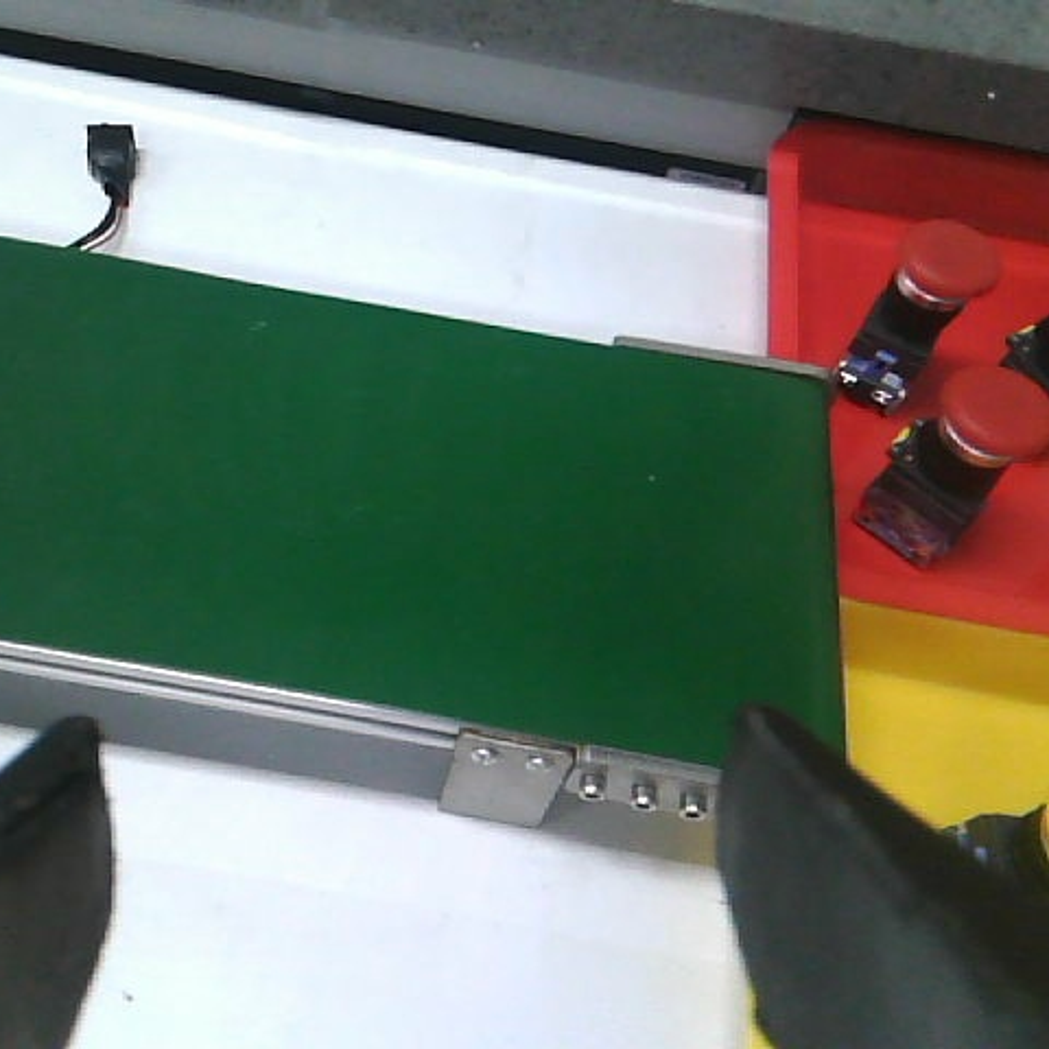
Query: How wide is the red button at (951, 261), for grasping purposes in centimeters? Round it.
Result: ~4 cm
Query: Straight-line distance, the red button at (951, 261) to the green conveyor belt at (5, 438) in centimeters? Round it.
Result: ~34 cm
